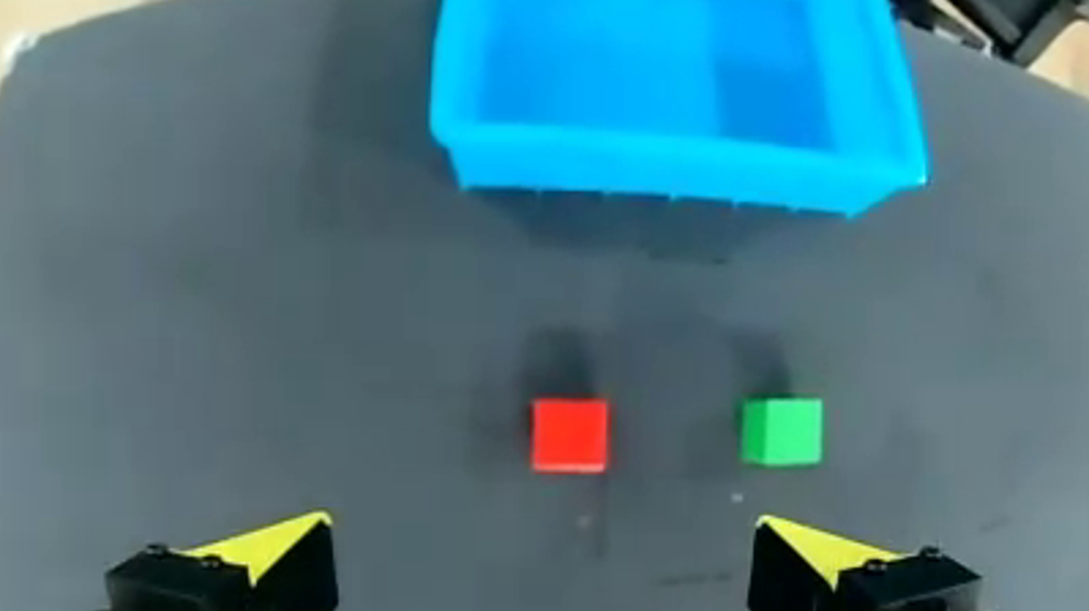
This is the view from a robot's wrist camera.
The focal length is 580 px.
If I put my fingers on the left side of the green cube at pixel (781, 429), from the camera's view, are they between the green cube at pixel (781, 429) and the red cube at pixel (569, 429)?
yes
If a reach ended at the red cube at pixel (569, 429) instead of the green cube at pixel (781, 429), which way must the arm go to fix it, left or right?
right
